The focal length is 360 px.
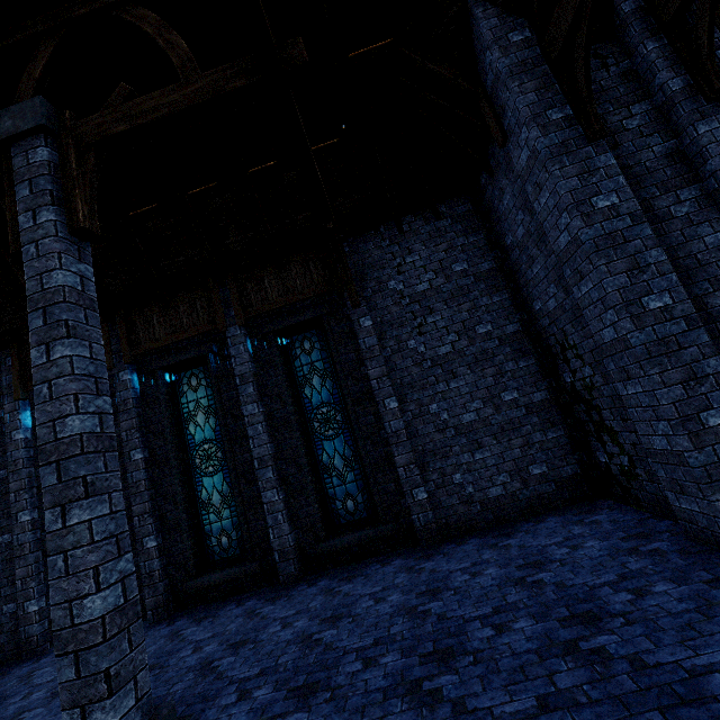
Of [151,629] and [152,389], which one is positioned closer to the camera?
[151,629]

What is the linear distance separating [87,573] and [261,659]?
2.84 metres

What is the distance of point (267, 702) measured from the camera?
3.86m

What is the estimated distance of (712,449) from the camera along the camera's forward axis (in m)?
4.09

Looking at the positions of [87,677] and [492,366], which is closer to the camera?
[87,677]

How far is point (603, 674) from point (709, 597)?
1.47 meters

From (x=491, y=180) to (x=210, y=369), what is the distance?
760 cm

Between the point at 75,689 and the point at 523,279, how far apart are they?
860cm

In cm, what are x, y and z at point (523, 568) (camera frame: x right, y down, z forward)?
(232, 296, 510)

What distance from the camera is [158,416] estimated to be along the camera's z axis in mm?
8750

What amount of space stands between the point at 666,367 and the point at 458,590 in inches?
156

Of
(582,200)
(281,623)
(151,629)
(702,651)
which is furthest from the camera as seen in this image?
(151,629)

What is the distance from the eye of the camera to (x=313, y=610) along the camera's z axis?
584cm

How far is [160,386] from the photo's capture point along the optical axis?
8.77m

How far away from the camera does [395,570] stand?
645 cm

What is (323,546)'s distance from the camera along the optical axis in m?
7.55

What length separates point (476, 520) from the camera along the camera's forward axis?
725 centimetres

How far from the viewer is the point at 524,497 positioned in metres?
7.22

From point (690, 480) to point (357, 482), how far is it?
224 inches

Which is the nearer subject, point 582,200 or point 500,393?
point 582,200

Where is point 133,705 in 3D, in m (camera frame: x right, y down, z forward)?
(-1.98, 3.02, 3.14)

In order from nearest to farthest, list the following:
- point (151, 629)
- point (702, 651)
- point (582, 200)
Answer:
point (702, 651) < point (582, 200) < point (151, 629)

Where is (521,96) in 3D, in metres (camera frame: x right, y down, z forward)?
(2.35, -3.84, 5.24)
